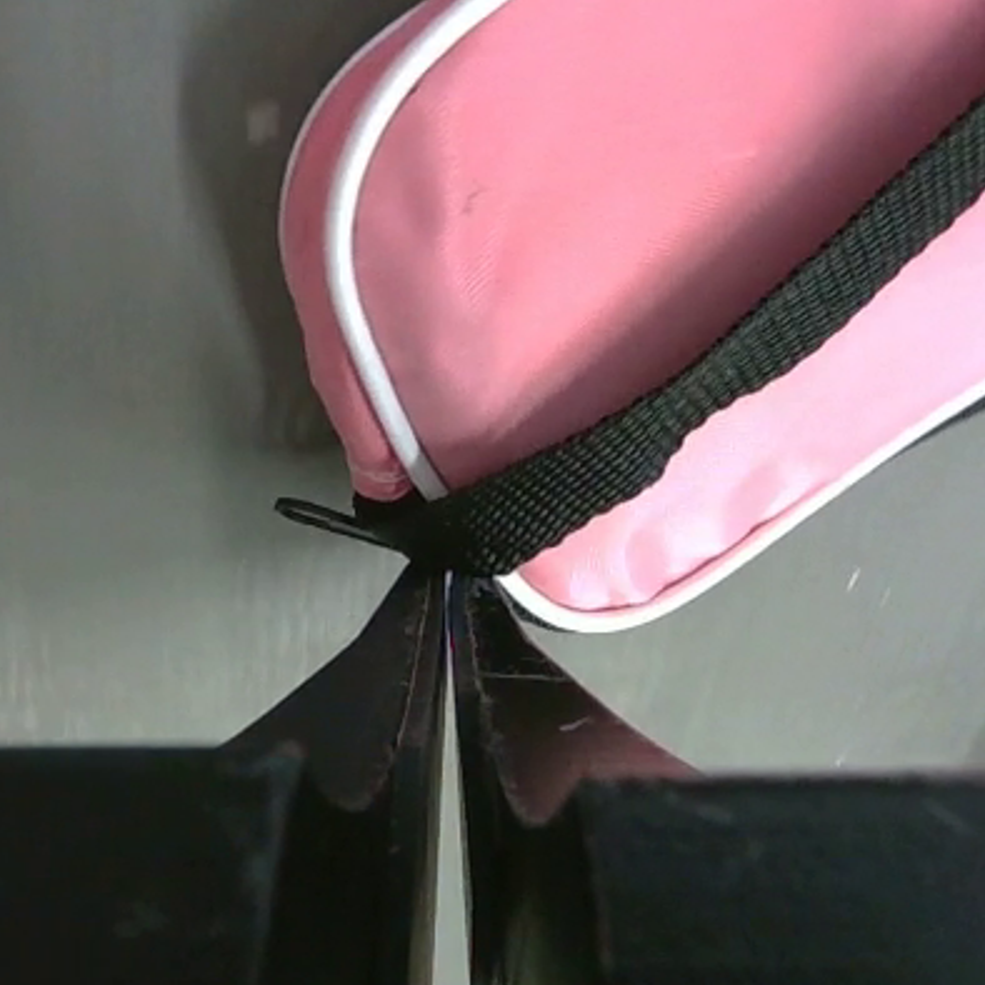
<question>Can you confirm the jaws are lined up with the bag @ [731, 186] to within 0.035 metres? True or false?</question>
<answer>false</answer>
<question>Can you confirm the jaws are lined up with the strap @ [806, 296] to within 0.03 metres? True or false?</question>
<answer>false</answer>
<question>distance from camera to the bag @ [731, 186] (m)? Reply in plain English.</question>
<answer>0.14 metres, roughly.</answer>
<question>Camera-to-strap @ [806, 296] range (m)? Reply in plain English.</question>
<answer>That's 0.15 metres.</answer>
